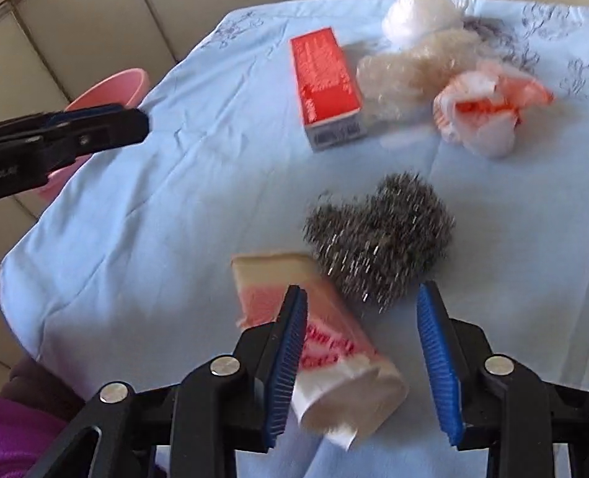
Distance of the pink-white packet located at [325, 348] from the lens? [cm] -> ~14.1cm
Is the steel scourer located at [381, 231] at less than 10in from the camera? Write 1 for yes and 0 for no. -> 1
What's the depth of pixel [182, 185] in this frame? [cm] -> ~28.2cm
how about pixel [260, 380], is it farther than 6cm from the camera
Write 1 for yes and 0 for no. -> 1
